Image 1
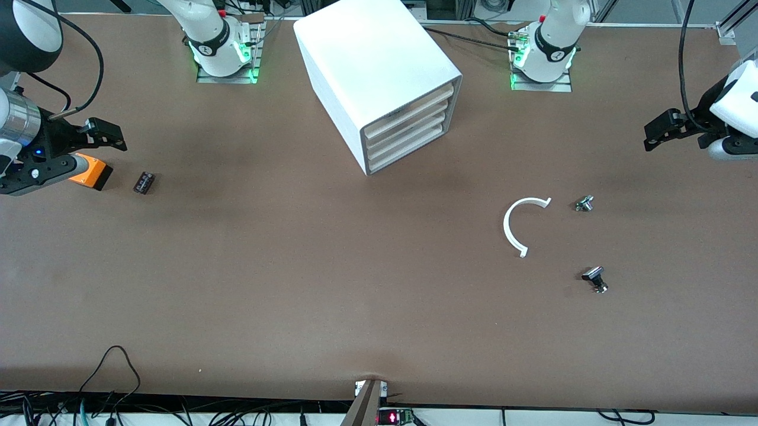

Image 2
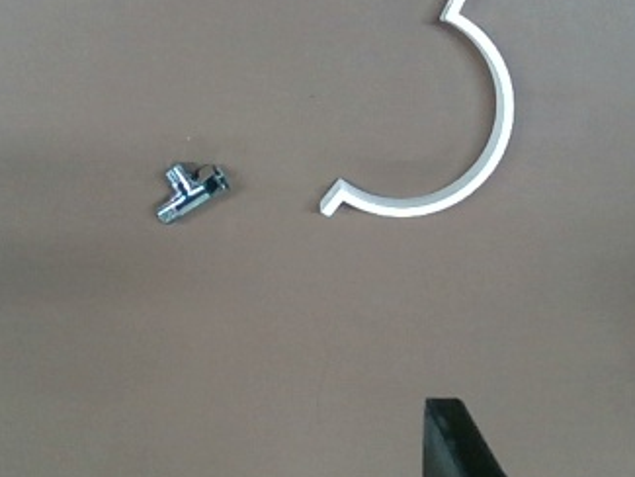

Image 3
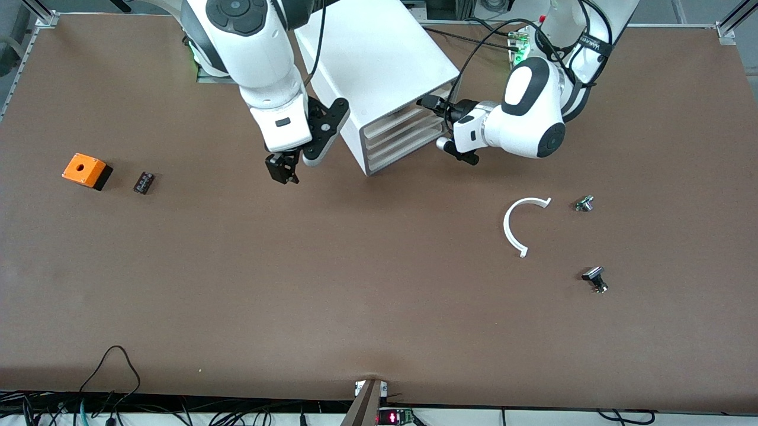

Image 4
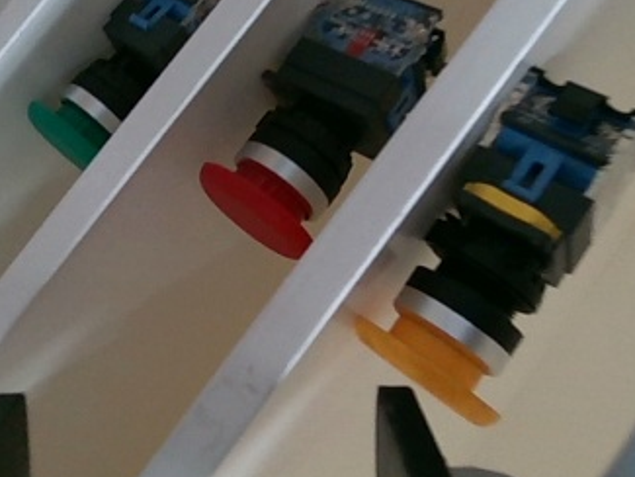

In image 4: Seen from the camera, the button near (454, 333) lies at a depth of 17.0 centimetres.
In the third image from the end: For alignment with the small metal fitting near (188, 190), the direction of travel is left.
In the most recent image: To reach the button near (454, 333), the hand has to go right.
